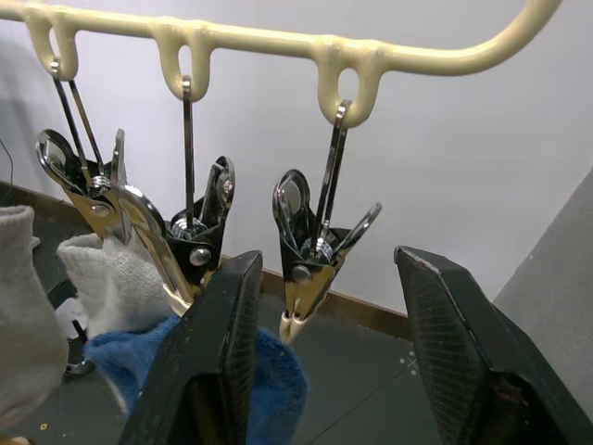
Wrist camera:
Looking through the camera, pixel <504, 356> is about 6.2 cm away.
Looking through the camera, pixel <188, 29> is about 14.3 cm away.
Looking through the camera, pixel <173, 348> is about 6.5 cm away.
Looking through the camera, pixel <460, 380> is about 6.8 cm away.
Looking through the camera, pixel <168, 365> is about 6.2 cm away.
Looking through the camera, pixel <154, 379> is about 6.1 cm away.
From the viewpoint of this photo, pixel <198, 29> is 14.2 cm away.
